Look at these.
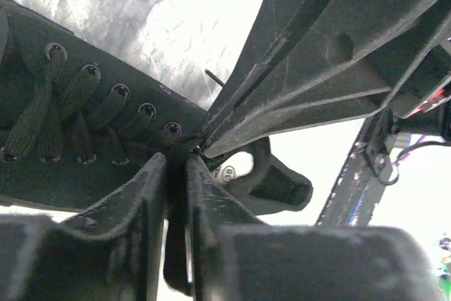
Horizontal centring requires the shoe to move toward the right.
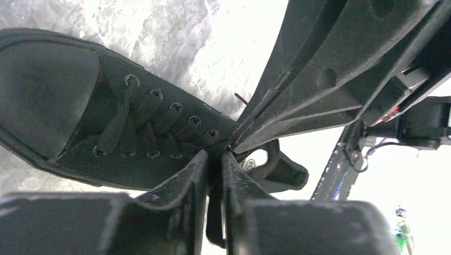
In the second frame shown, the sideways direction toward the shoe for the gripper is left.
